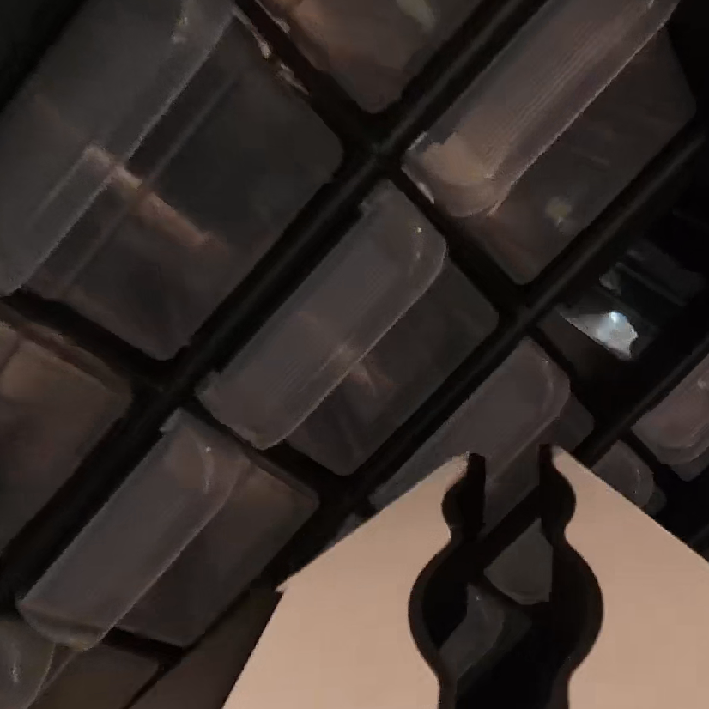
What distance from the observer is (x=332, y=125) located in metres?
0.137

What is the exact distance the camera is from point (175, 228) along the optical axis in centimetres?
13.6

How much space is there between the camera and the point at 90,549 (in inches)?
5.93

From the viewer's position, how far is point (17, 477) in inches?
5.80

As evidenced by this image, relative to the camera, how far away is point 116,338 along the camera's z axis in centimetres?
14.2

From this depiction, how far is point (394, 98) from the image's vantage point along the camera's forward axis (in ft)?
0.451

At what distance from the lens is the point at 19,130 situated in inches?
4.72
